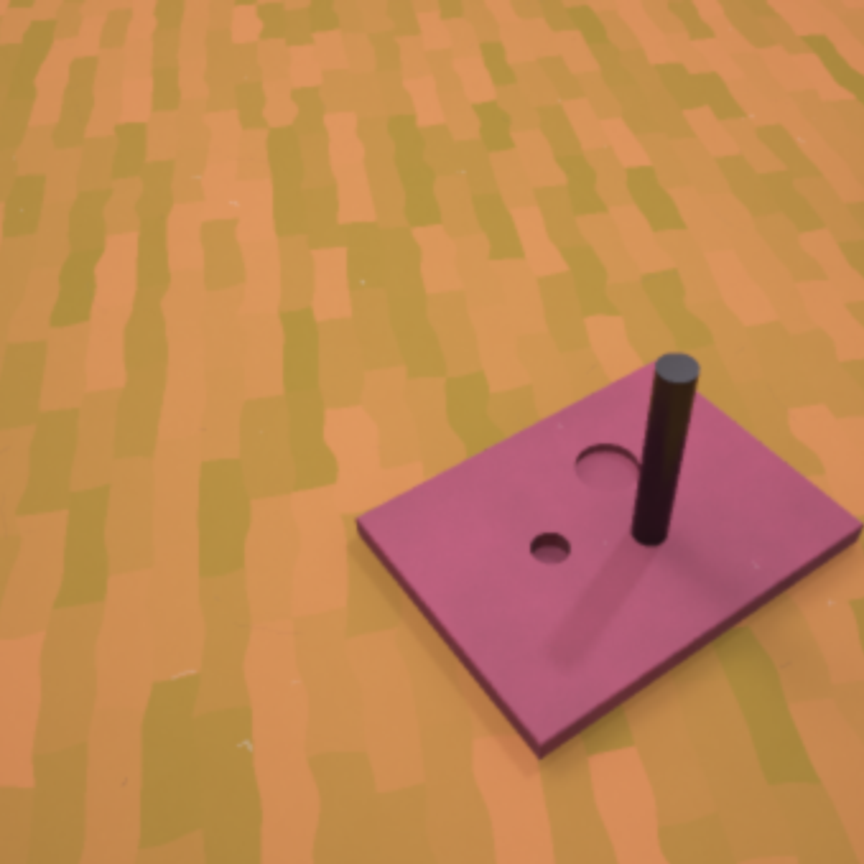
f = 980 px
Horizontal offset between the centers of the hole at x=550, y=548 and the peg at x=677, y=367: 3.0 cm
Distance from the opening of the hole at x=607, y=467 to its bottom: 0.4 cm
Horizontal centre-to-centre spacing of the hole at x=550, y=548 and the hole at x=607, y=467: 3.7 cm
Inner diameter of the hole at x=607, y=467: 2.1 cm
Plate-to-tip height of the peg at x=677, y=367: 6.5 cm
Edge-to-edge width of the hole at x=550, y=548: 1.2 cm
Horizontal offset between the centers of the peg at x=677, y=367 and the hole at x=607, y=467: 2.8 cm
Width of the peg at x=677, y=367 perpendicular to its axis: 1.1 cm
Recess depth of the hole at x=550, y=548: 0.7 cm
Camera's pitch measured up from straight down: 45 deg
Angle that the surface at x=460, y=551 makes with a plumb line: 90 deg
